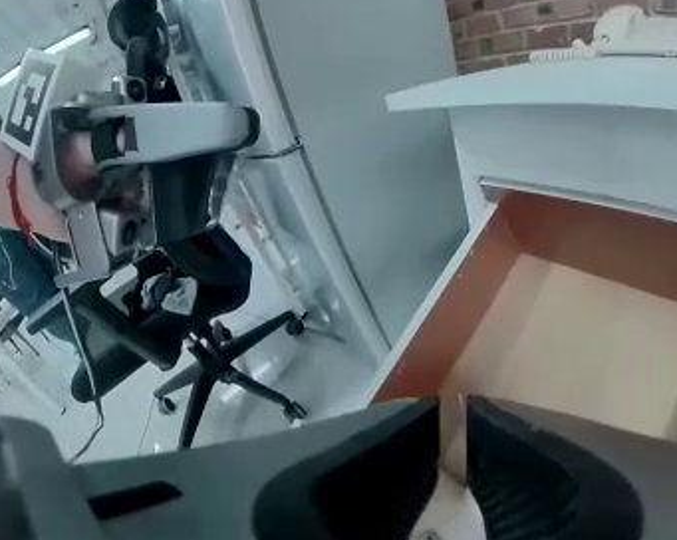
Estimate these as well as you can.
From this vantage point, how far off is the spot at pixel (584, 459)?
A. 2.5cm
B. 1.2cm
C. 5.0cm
C.
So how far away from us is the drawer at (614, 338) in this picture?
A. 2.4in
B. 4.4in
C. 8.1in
C.
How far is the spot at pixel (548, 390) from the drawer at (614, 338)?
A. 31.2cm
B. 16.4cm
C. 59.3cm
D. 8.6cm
D.
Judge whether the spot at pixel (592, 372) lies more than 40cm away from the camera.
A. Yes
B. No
B.
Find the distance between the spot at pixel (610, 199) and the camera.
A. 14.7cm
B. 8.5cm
A.
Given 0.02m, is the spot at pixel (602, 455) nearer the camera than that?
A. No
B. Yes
A.
